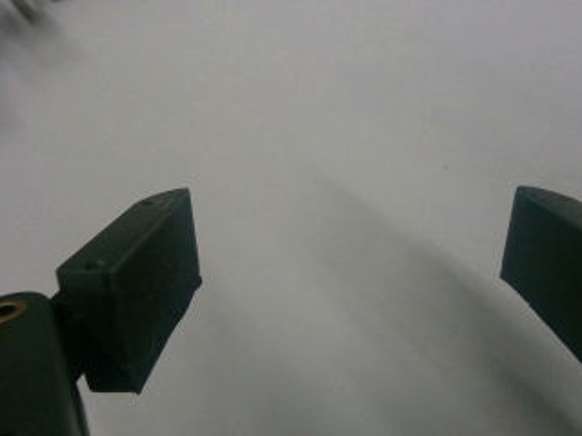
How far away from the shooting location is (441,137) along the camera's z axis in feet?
0.50

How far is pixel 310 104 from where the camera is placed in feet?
0.59

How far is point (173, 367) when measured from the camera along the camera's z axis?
0.15 m

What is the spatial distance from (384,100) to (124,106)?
0.15 m

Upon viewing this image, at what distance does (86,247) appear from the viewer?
0.243 feet

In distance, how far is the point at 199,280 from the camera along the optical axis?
3.97 inches

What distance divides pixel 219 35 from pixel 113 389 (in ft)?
0.67

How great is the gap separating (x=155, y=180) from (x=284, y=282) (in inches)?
3.46

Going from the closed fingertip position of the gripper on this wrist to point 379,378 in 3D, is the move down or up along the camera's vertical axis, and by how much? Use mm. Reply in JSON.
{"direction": "down", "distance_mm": 44}

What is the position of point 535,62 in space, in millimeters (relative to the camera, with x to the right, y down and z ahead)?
(99, -63, 151)

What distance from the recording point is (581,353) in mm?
71

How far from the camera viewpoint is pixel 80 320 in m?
0.07

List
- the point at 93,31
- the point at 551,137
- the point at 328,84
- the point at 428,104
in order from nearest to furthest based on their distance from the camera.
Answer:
1. the point at 551,137
2. the point at 428,104
3. the point at 328,84
4. the point at 93,31

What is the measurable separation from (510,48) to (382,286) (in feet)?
0.38

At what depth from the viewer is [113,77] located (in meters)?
0.24

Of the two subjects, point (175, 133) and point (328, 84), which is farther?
point (175, 133)

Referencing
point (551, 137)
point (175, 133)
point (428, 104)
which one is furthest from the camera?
point (175, 133)

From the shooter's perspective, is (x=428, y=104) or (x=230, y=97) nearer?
(x=428, y=104)

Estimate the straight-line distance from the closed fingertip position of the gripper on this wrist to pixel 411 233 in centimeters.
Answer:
3.7

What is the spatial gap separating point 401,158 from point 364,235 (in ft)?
0.12

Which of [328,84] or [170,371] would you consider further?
[328,84]

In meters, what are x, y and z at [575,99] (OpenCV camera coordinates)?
(0.107, -0.045, 0.139)

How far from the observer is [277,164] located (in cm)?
17.2

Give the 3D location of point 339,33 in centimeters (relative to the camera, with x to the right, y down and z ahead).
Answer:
(2.4, -9.2, 19.6)

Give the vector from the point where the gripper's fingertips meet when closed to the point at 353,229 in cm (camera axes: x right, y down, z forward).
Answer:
(0.6, -0.2, 3.5)

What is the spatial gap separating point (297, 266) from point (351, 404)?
0.05 metres

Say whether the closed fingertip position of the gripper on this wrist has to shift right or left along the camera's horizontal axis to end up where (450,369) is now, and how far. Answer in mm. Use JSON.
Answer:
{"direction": "right", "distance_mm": 30}
